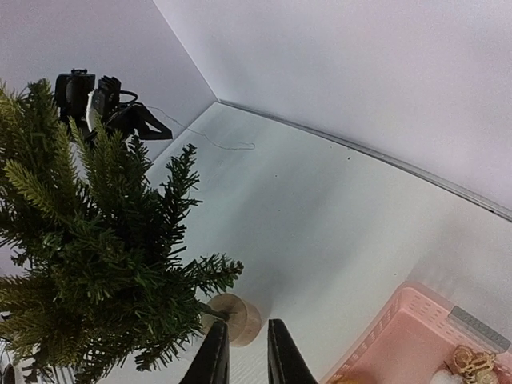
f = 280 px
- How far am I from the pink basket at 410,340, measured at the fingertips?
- 29.8 centimetres
